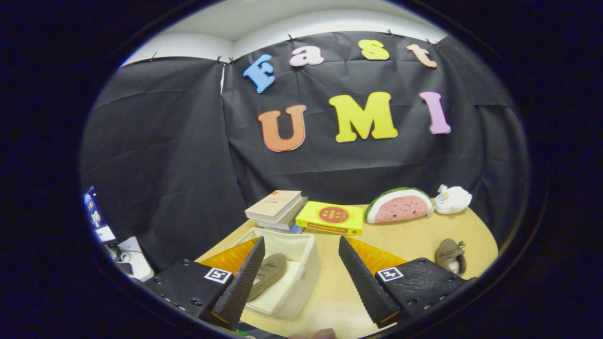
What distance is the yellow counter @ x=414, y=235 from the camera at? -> About 40.8 cm from the camera.
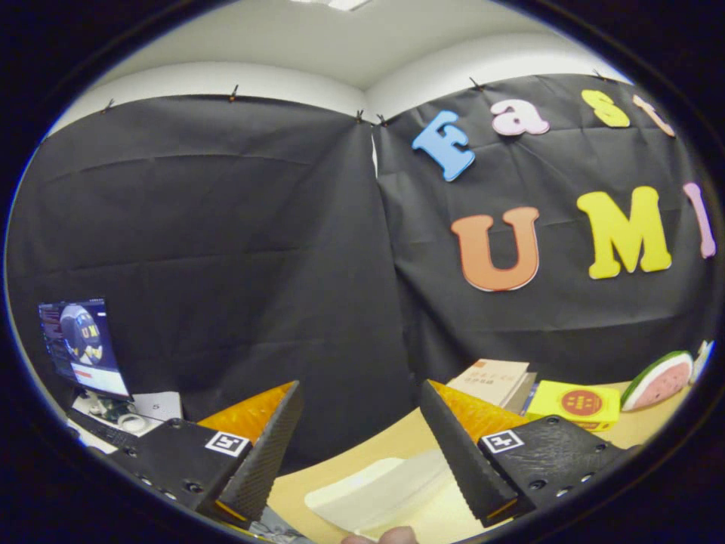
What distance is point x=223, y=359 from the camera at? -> About 69.2 cm from the camera.
